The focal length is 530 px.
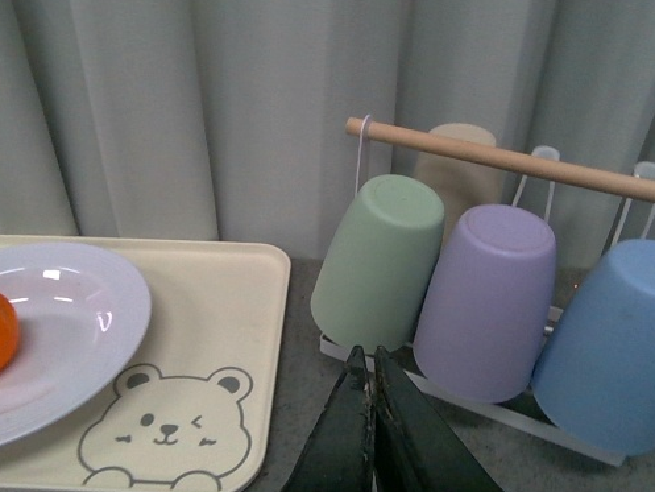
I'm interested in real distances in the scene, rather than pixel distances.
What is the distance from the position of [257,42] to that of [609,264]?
0.309 meters

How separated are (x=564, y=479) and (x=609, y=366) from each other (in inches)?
4.45

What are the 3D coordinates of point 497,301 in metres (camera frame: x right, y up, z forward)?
(0.093, -0.030, 0.289)

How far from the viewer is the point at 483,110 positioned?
458 millimetres

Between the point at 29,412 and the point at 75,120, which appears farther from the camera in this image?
the point at 75,120

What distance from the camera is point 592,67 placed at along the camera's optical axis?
0.464 metres

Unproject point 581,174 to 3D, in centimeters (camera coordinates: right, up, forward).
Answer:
(16.3, 4.6, 33.9)

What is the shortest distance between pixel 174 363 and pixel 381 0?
0.329m

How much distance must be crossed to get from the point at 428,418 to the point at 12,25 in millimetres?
477

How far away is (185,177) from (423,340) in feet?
0.908

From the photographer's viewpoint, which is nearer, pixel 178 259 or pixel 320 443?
pixel 320 443

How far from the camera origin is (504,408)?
1.225 feet

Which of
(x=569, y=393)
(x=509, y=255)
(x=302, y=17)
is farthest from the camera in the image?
(x=302, y=17)

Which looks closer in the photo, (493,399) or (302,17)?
(493,399)

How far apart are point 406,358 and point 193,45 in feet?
0.988

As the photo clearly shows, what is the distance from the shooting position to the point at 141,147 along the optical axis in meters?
0.460

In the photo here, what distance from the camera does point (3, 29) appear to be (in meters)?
0.409

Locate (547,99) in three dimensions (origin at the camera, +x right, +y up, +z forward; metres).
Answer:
(0.208, 0.138, 0.497)

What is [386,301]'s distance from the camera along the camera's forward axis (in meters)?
0.332

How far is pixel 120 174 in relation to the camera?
0.479m

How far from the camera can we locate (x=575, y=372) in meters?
0.294

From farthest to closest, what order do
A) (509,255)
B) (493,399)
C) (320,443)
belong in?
(493,399)
(509,255)
(320,443)

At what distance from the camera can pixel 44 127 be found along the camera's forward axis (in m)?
0.470
